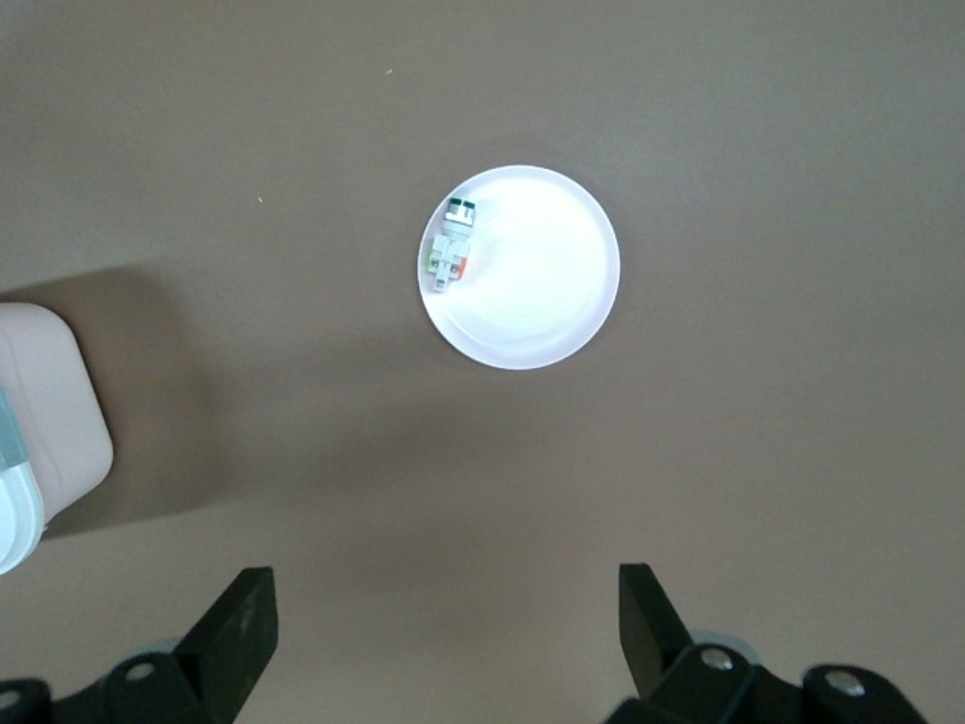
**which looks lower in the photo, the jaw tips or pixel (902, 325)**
the jaw tips

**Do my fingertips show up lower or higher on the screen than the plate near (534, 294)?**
lower

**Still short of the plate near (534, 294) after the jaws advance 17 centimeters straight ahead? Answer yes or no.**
yes

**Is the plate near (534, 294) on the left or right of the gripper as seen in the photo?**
right

